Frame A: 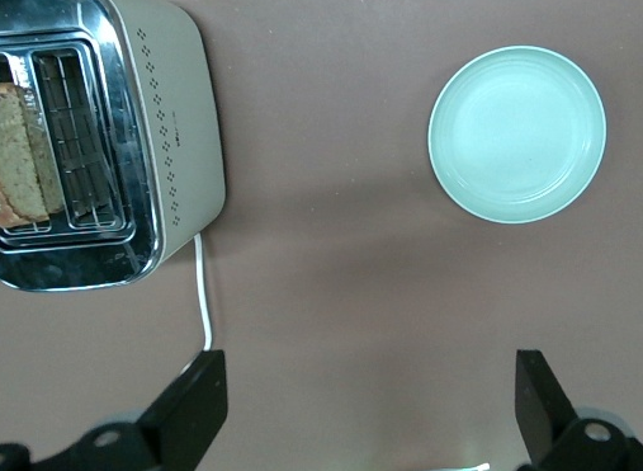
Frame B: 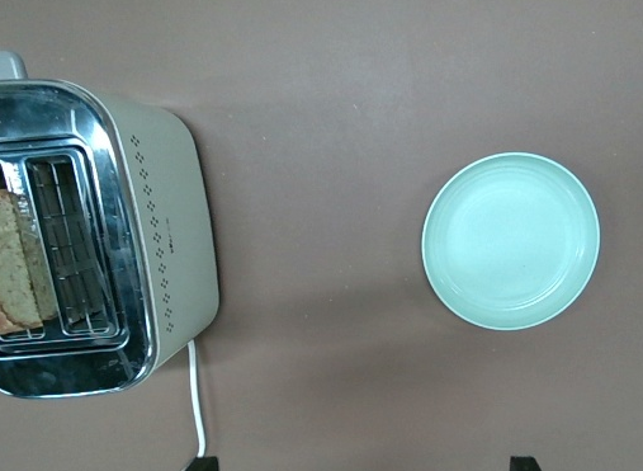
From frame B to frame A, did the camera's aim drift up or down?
Down.
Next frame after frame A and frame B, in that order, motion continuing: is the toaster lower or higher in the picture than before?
Lower.
